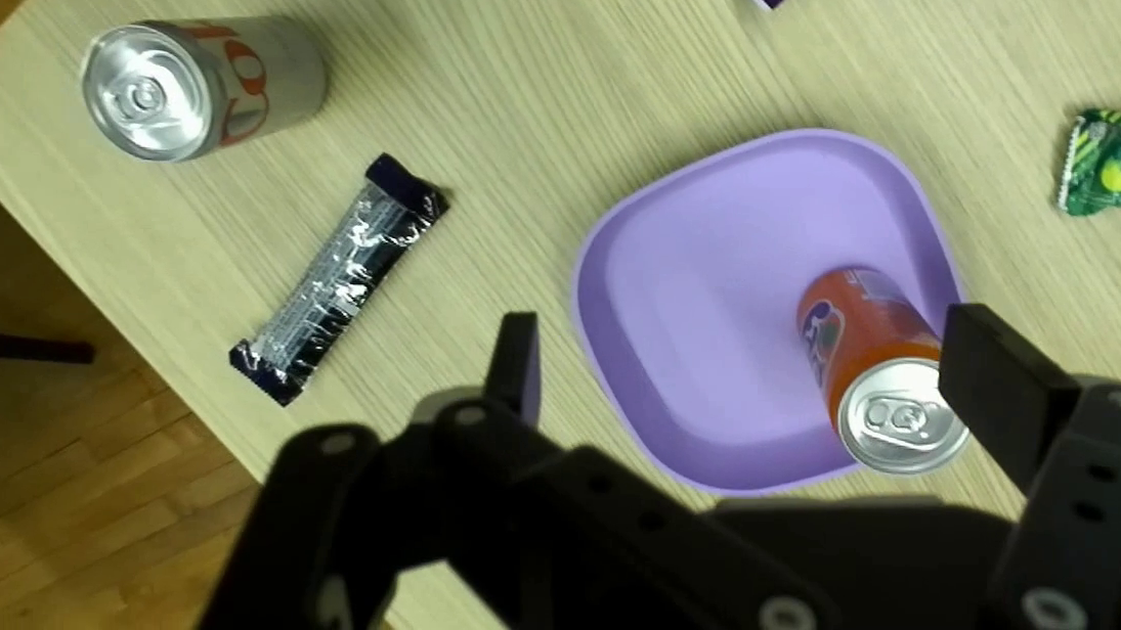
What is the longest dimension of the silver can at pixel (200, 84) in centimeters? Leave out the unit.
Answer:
10.7
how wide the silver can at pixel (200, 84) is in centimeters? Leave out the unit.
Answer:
5.6
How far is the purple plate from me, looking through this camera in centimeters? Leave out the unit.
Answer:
39.7
